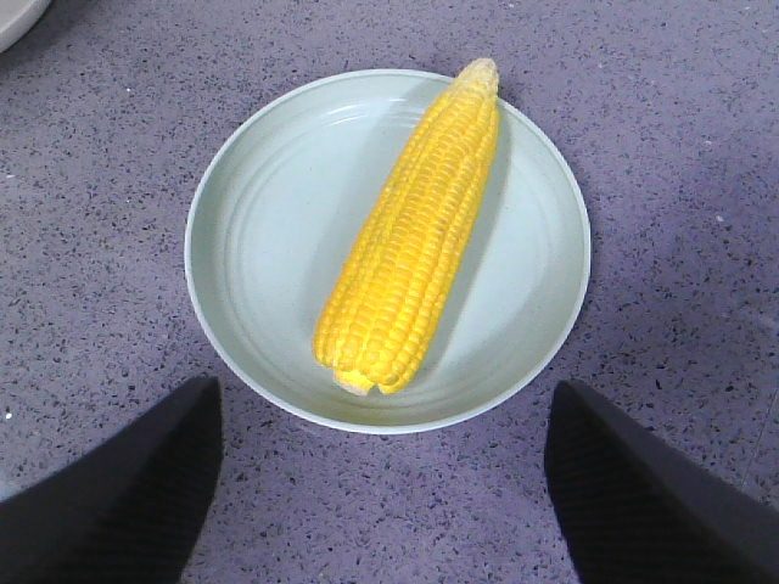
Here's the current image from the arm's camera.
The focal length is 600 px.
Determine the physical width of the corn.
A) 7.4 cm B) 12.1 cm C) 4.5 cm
C)
